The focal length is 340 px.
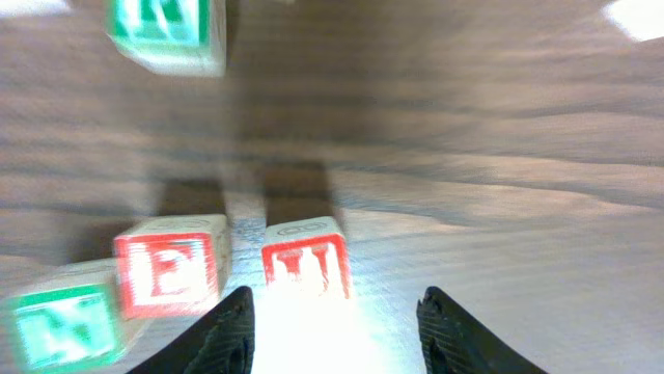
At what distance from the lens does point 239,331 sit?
8.2cm

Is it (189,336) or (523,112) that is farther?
(523,112)

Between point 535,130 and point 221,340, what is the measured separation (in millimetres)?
162

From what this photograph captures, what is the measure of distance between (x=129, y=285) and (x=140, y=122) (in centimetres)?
6.5

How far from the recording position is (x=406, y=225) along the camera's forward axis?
15.8 cm

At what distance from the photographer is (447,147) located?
6.14 inches

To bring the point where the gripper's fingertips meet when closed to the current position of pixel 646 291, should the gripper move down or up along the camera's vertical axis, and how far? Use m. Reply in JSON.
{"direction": "down", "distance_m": 0.023}

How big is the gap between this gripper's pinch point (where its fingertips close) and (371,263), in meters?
0.07

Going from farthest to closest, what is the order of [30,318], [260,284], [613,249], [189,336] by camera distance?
[613,249], [260,284], [30,318], [189,336]

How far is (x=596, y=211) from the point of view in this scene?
0.17m

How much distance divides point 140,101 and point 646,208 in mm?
250

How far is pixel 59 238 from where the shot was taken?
13.8cm

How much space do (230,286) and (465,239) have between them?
112 mm

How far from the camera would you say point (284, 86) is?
5.64 inches

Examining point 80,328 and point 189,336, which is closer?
point 189,336

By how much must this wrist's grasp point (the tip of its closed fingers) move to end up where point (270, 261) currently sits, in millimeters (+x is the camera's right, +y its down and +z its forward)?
(-22, -7, 25)

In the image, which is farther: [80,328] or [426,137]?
[426,137]

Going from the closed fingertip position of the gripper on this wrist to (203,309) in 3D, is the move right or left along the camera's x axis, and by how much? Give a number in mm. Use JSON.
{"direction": "left", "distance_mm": 45}

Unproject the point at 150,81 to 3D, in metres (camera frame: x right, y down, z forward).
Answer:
(-0.074, -0.043, 0.136)

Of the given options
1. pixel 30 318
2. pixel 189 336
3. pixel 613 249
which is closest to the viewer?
pixel 189 336

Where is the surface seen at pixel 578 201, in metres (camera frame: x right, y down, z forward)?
(0.123, 0.007, 0.169)

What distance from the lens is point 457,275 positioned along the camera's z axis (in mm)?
164

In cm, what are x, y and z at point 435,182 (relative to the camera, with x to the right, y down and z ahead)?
(4.7, -0.2, 15.7)

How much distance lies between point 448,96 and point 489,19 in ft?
0.13

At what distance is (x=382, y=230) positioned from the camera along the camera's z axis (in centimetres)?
15.6

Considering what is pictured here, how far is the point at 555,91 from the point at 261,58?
138 mm

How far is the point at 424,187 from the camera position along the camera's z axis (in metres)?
0.16
